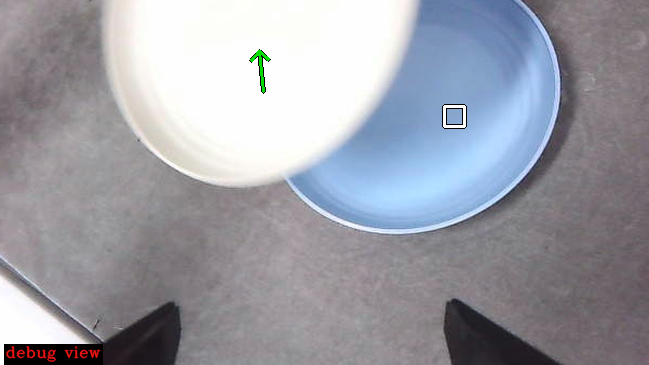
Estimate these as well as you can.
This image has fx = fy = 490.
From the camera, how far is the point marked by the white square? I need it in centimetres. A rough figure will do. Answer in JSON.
{"result_cm": 34}
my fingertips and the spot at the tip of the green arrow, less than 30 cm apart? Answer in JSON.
{"result": true}
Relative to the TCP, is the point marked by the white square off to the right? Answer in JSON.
{"result": true}
